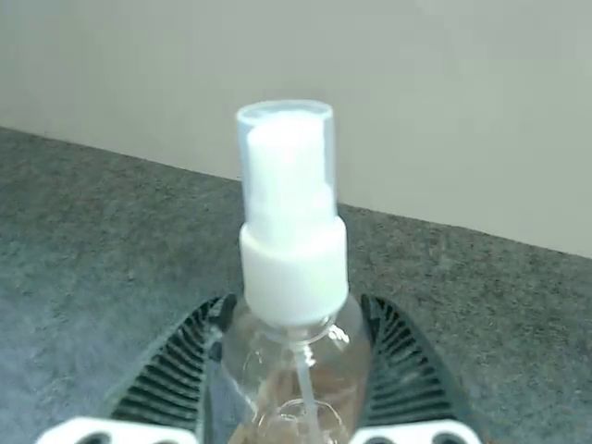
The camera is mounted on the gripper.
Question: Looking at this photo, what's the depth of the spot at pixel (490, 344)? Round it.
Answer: Roughly 24 centimeters.

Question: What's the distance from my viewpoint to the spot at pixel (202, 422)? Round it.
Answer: It's roughly 8 centimeters from the lens.

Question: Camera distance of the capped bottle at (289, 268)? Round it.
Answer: 10 centimeters.

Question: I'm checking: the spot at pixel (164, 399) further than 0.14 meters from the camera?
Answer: no

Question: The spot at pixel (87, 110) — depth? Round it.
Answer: The depth is 38 centimeters.

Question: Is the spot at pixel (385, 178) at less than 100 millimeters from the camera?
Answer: no

